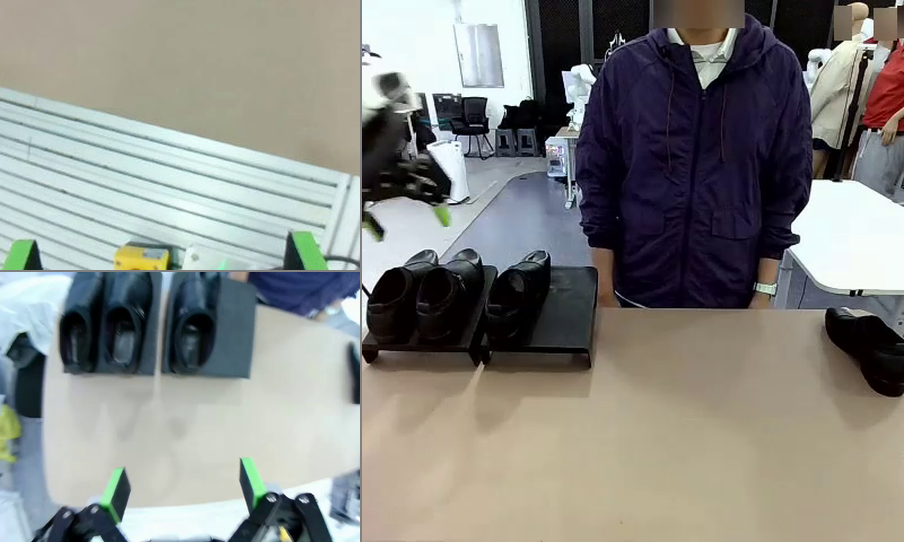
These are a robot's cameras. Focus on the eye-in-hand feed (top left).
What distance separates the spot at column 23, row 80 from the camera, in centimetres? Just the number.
54.4
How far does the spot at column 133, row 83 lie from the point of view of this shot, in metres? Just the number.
0.503
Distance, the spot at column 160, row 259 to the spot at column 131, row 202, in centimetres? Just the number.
10.1
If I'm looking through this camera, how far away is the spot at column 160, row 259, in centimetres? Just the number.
62.6
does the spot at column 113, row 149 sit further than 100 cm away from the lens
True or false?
False.
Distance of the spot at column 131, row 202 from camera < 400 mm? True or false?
False.
